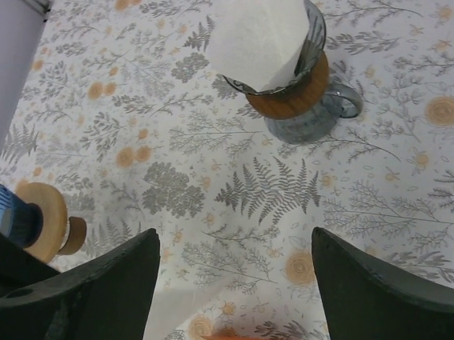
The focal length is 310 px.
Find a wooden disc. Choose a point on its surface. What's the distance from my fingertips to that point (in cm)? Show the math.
Where the fingertips would meet: pixel (234, 236), depth: about 14.9 cm
Wooden disc: pixel (287, 104), depth: about 34.8 cm
Forward = object depth - fingertip depth = 34.8 - 14.9 = 19.9 cm
Right of the fingertips: about 5.6 cm
Down from the fingertips: about -12.0 cm
Total distance = sqrt(forward^2 + right^2 + down^2) = sqrt(19.9^2 + 5.6^2 + (-12.0)^2) = 23.9 cm
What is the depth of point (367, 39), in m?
0.440
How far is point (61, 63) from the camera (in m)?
0.701
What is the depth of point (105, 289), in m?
0.088
